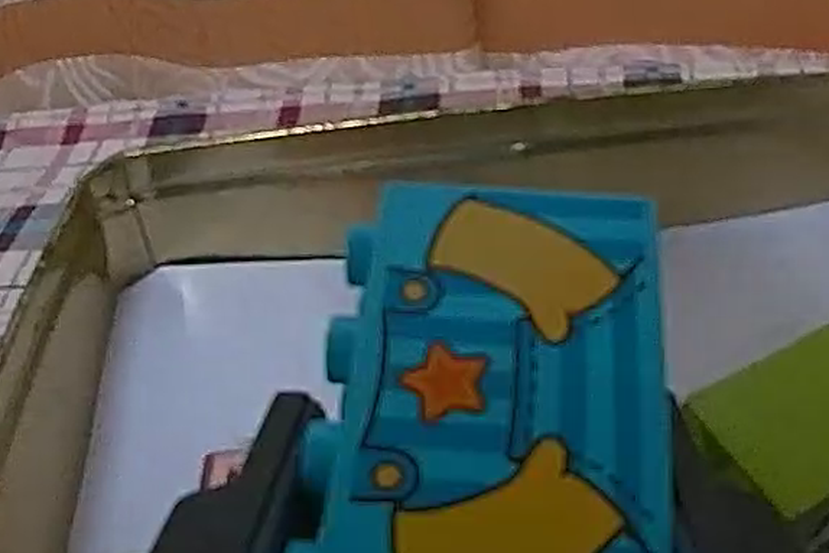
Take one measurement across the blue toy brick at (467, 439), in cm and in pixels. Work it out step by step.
Real span ≈ 4.1 cm
Endpoints: (314, 430), (670, 451)
Span in pixels = √((670 - 314)² + (451 - 430)²) = 357 px
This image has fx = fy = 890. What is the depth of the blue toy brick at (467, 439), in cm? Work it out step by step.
Distance = focal length × real span / span in pixels = 890 × 4.1 / 357 = 10.2 cm
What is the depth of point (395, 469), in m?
0.095
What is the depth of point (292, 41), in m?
0.323
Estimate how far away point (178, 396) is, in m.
0.191
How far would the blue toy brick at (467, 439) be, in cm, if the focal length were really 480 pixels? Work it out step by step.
Distance = focal length × real span / span in pixels = 480 × 4.1 / 357 = 5.5 cm
